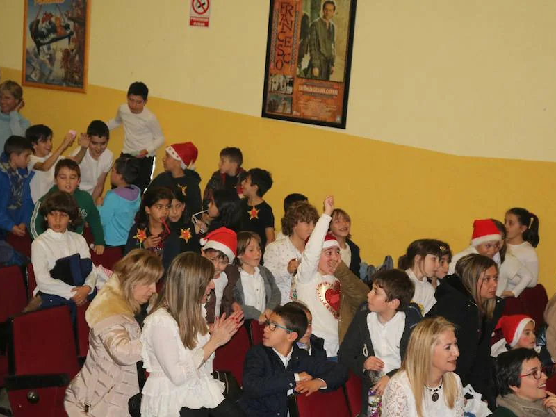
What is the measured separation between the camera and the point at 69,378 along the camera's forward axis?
4.41 m

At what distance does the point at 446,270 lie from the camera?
18.4ft

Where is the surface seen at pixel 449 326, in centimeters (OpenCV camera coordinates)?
(87, 60, 393)

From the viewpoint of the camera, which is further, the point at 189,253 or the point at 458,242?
the point at 458,242

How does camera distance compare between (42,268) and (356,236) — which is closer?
(42,268)

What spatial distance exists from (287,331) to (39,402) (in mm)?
1451

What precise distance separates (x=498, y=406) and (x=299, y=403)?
45.5 inches

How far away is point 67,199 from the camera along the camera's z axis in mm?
5466

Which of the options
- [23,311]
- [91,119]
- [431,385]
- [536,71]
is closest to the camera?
[431,385]

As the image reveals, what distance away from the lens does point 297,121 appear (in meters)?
8.10

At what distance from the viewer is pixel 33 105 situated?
10.7 meters

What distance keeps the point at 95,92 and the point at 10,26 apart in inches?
79.6

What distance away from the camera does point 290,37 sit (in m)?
8.04

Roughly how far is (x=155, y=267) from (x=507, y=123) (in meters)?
3.93

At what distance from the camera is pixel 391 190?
756 cm

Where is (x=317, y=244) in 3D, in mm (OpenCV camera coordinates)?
(252, 234, 4995)

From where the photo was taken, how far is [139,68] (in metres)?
9.48

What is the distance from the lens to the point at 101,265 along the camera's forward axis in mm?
5653

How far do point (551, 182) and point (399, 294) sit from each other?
2857mm

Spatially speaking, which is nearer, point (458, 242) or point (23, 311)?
point (23, 311)

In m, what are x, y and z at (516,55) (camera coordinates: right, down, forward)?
(2.08, -1.34, 6.78)

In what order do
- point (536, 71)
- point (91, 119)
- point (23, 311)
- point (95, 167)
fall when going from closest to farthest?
point (23, 311) → point (536, 71) → point (95, 167) → point (91, 119)

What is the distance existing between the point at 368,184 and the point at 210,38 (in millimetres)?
2603
